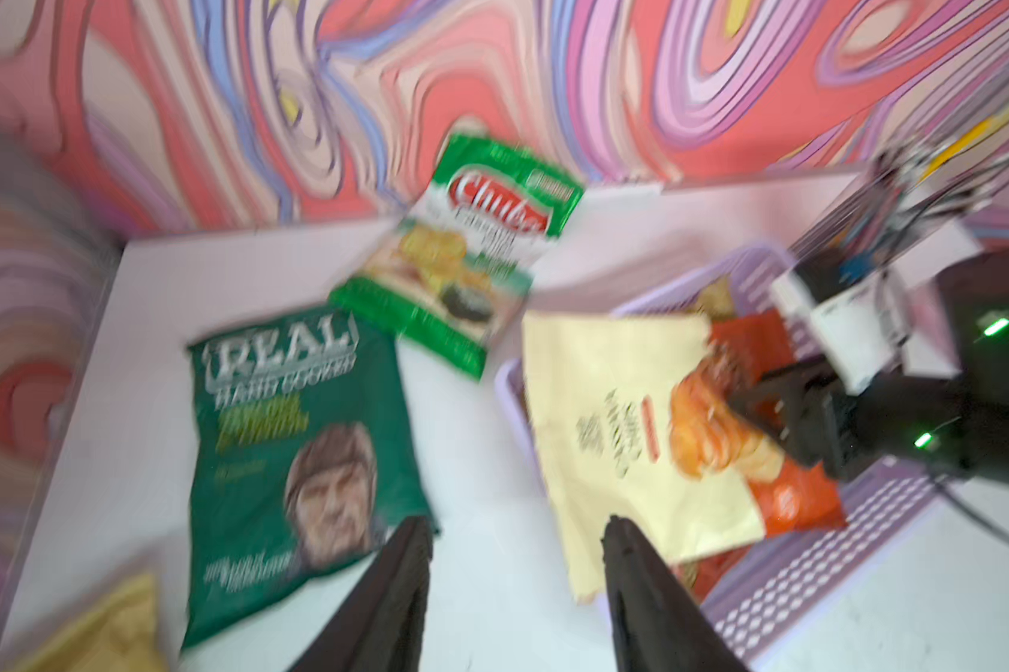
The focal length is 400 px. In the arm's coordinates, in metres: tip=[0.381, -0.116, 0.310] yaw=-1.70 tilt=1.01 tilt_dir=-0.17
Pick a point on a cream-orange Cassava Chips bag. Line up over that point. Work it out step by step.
Cream-orange Cassava Chips bag: at (606, 368)
Going straight down, the gripper lands at: (491, 563)
Error right in the picture ≈ 0.099 m
Error up in the picture ≈ 0.143 m
Picture right, in the arm's axes = (cos(yaw), sin(yaw)) = (cos(-1.70), sin(-1.70)) = (-0.129, -0.992)
Picture up, in the arm's axes = (-sin(yaw), cos(yaw)) = (0.992, -0.129)
Move = error right × picture right + error up × picture up = 0.099 × (-0.129, -0.992) + 0.143 × (0.992, -0.129) = (0.129, -0.117) m
Goal = tip + move = (0.381, -0.116) + (0.129, -0.117) = (0.510, -0.233) m
Length of the move = √(0.129² + (-0.117)²) = 0.174 m
Lined up to begin with (within 0.02 m)? 0.174 ≥ 0.02, so no
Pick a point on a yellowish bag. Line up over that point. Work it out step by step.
Yellowish bag: at (107, 647)
Going straight down, the gripper lands at: (491, 563)
Error right in the picture ≈ -0.264 m
Error up in the picture ≈ -0.047 m
Picture right, in the arm's axes = (cos(yaw), sin(yaw)) = (cos(-1.70), sin(-1.70)) = (-0.129, -0.992)
Picture up, in the arm's axes = (-sin(yaw), cos(yaw)) = (0.992, -0.129)
Move = error right × picture right + error up × picture up = -0.264 × (-0.129, -0.992) + (-0.047) × (0.992, -0.129) = (-0.013, 0.268) m
Goal = tip + move = (0.381, -0.116) + (-0.013, 0.268) = (0.368, 0.152) m
Length of the move = √((-0.013)² + 0.268²) = 0.268 m
Lined up to begin with (within 0.02 m)? 0.268 ≥ 0.02, so no
